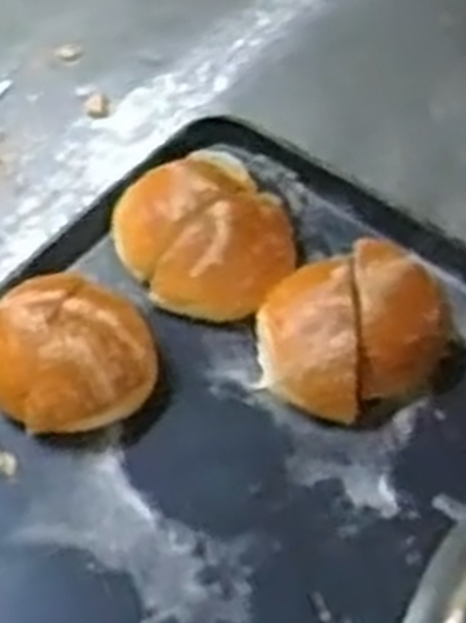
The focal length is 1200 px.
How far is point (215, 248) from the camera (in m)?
0.873
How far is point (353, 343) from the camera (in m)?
0.808
